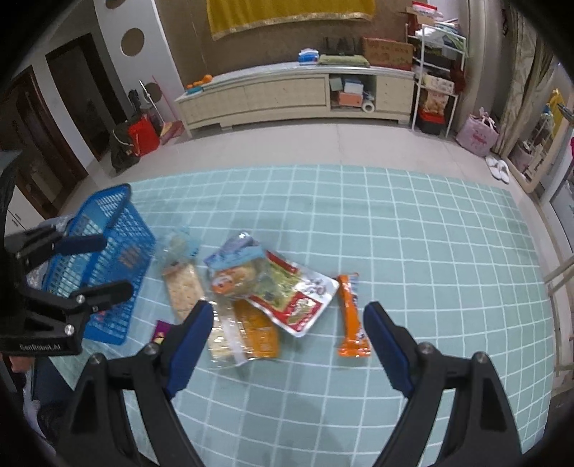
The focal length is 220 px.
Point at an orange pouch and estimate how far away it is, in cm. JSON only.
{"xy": [259, 332], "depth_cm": 24.5}
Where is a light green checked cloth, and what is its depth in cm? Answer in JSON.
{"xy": [394, 223], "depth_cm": 30.7}
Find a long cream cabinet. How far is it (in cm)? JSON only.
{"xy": [287, 93], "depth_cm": 118.5}
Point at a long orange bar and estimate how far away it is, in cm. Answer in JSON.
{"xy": [349, 316], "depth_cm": 23.2}
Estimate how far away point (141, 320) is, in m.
0.271
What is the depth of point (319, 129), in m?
1.268
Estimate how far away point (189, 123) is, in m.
1.401
